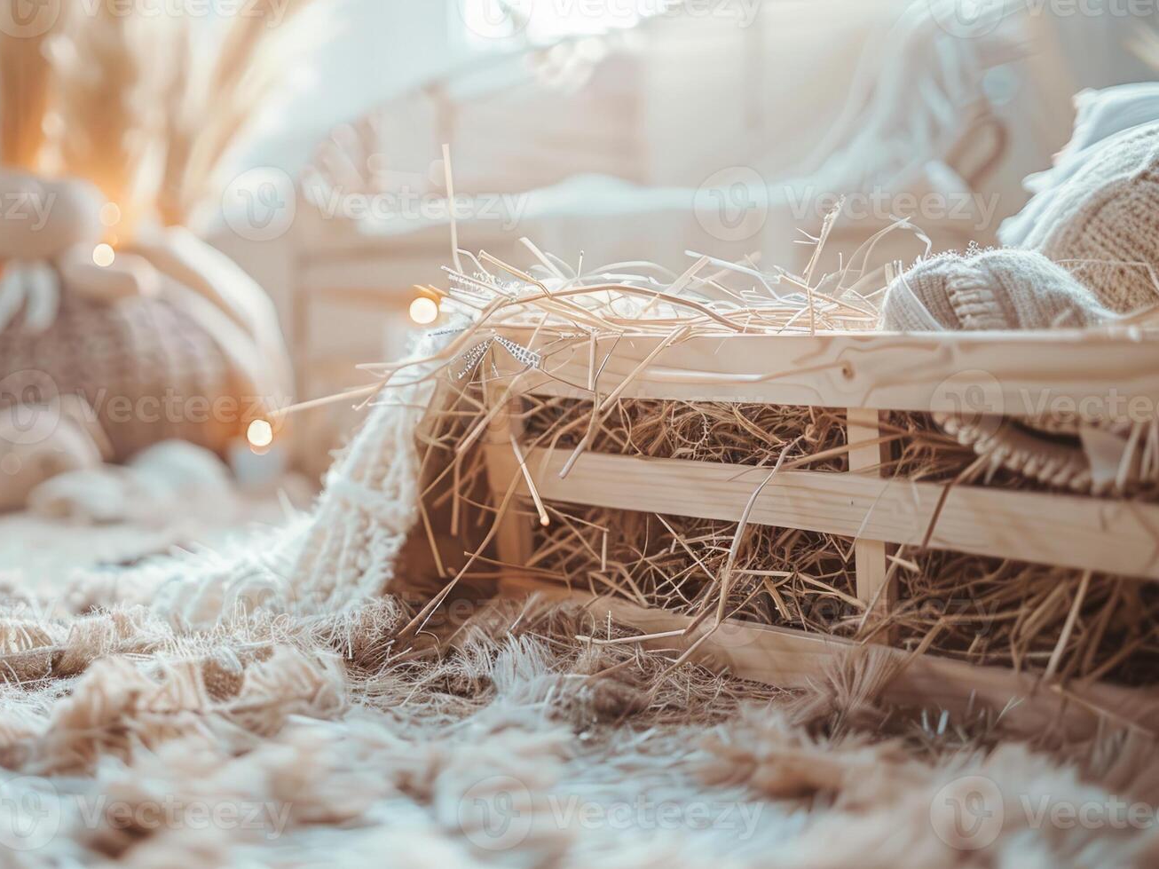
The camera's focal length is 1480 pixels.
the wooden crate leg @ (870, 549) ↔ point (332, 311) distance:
1.04m.
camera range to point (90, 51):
1.47m.
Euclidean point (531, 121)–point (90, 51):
0.60m.
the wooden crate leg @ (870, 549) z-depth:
0.72m.
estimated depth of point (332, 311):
1.68m.
